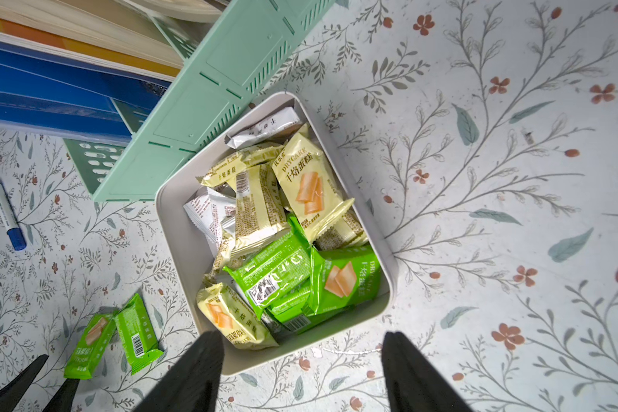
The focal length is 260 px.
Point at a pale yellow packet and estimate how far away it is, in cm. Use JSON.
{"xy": [317, 202], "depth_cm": 20.7}
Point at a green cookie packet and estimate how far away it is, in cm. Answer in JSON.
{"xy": [139, 340], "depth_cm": 33.5}
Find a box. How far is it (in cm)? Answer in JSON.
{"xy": [193, 255], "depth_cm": 28.5}
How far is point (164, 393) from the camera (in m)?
0.065
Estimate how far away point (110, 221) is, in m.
0.389
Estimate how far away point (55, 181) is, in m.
0.447
